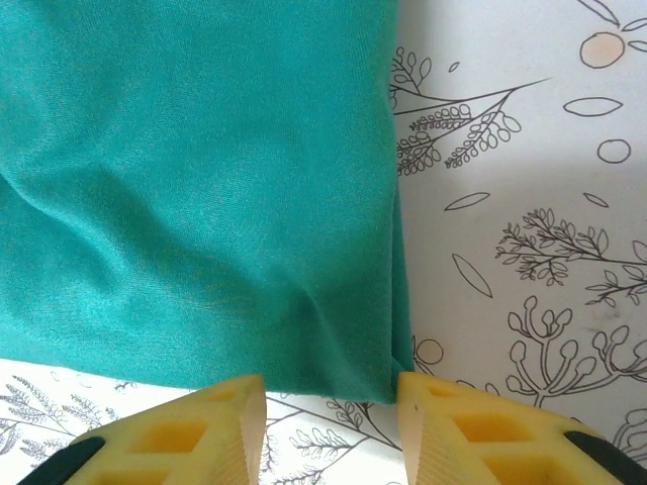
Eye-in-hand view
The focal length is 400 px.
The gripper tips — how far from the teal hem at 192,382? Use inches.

1.8 inches

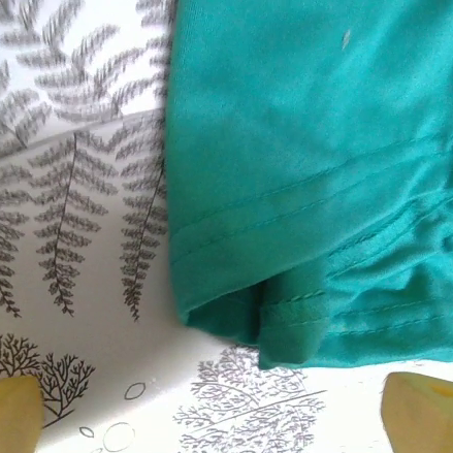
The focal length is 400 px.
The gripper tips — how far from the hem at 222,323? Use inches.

1.1 inches

